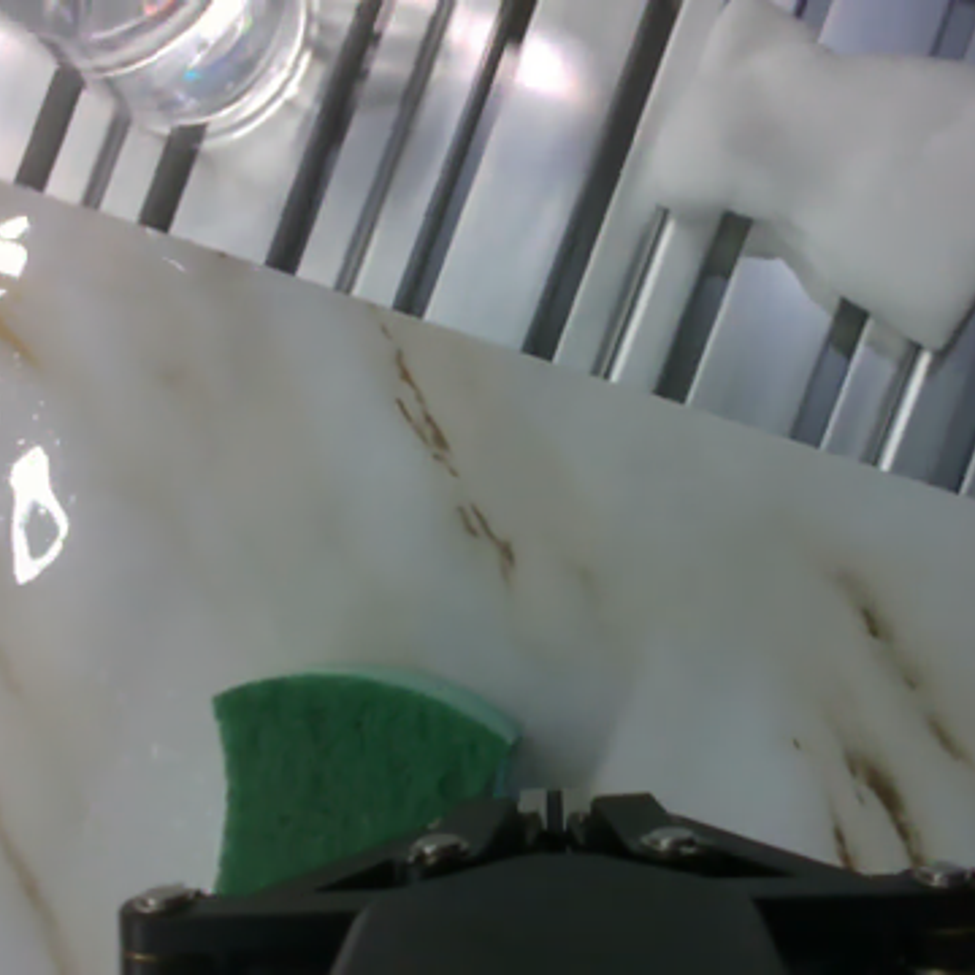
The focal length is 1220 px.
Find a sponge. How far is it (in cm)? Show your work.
Pixel: (366, 746)
Endpoints: (227, 797), (480, 699)
Apparent size = √((480 - 227)² + (797 - 699)²) = 271 px
True size ≈ 7.0 cm
Depth = focal length · true size / apparent size = 1220 · 7.0 / 271 = 31.5 cm
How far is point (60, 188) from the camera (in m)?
0.362
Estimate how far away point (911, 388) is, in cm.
34.1
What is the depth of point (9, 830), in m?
0.355
